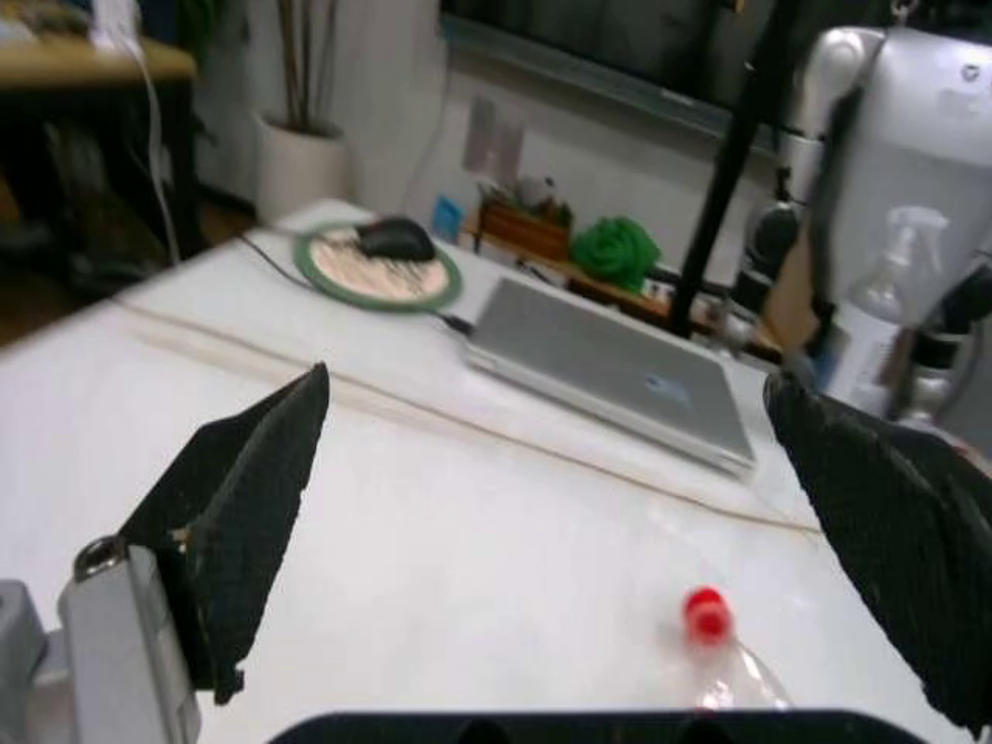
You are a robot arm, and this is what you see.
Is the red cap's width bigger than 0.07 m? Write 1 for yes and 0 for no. 0
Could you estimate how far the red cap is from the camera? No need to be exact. Approx. 0.33 m.
